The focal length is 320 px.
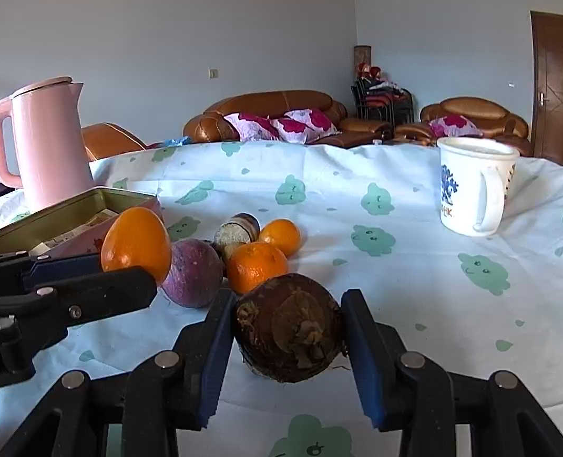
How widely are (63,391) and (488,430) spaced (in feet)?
0.33

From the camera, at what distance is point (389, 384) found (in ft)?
0.23

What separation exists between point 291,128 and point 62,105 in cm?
250.9

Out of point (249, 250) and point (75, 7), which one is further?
point (75, 7)

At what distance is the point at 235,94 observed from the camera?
10.015 ft

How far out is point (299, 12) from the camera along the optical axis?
10.830 feet

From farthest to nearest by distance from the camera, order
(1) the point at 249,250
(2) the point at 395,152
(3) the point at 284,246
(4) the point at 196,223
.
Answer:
(2) the point at 395,152
(4) the point at 196,223
(3) the point at 284,246
(1) the point at 249,250

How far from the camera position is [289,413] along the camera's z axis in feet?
0.49

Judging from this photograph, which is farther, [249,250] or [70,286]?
[249,250]

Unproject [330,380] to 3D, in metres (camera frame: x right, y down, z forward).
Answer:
(0.028, 0.087, 0.168)

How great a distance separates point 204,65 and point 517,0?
381.6 centimetres

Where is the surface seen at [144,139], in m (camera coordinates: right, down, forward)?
(-1.187, -0.753, 2.534)

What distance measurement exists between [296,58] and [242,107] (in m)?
1.20

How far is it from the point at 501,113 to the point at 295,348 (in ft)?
12.82

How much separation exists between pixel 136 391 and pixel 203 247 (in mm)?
168

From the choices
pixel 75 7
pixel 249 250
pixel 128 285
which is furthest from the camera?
pixel 75 7

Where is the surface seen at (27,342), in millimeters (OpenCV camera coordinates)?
(-76, 35, 70)

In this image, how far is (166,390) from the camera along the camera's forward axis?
0.07 metres

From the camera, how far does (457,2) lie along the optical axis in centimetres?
292.4

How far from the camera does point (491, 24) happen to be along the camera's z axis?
2.75 m

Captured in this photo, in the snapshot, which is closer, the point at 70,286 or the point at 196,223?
the point at 70,286

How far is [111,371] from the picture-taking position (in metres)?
0.17

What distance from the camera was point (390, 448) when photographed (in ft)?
0.40
